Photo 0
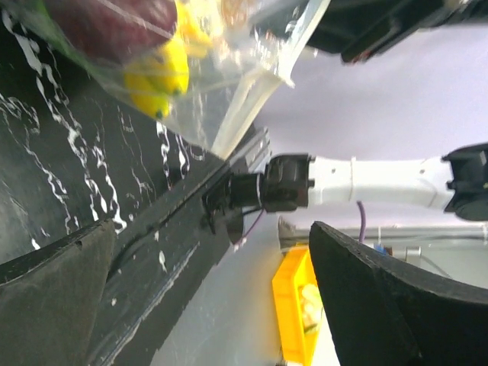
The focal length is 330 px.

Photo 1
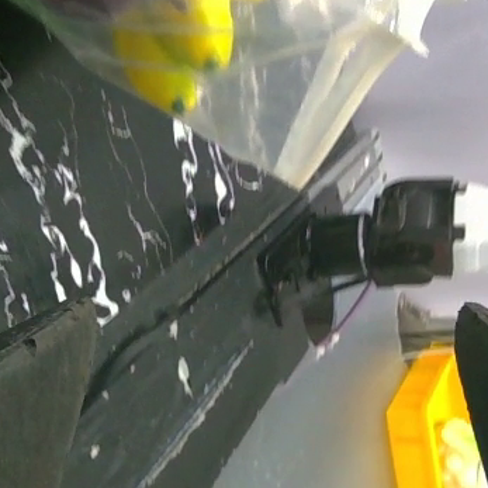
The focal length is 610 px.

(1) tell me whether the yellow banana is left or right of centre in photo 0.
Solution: Left
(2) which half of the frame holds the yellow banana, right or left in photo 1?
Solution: Left
